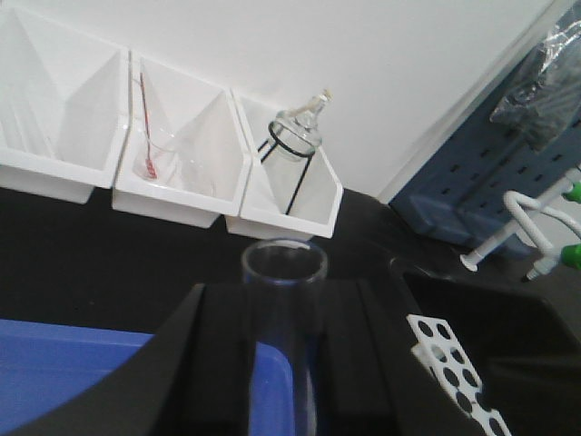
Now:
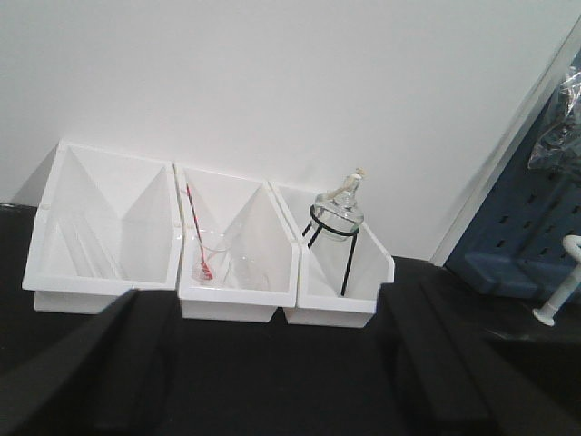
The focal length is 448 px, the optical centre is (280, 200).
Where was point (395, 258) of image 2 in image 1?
[345, 189]
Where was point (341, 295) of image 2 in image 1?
[286, 214]
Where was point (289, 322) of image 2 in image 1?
[229, 231]
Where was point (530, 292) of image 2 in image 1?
[462, 239]
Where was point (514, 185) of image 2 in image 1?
[471, 136]
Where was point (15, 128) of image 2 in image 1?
out of view
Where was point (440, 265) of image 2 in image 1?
[385, 203]
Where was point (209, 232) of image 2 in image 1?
[159, 130]
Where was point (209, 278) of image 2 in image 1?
[153, 176]
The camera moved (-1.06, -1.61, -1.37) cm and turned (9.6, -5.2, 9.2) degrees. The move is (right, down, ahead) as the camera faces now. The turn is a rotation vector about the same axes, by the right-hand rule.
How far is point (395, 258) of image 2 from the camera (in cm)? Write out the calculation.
In image 1: (345, 189)
Lens distortion: small
Without the rotation = (345, 189) rotated by (-9.6, 5.2, -9.2) degrees = (391, 251)
Disparity in y = 251 - 258 = -7 px, too small to triangulate
Estimated depth ≈ 92.6 cm
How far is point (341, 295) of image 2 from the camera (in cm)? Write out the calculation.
In image 1: (286, 214)
Lens distortion: small
Without the rotation = (286, 214) rotated by (-9.6, 5.2, -9.2) degrees = (336, 286)
Disparity in y = 286 - 295 = -9 px, too small to triangulate
Estimated depth ≈ 72.4 cm
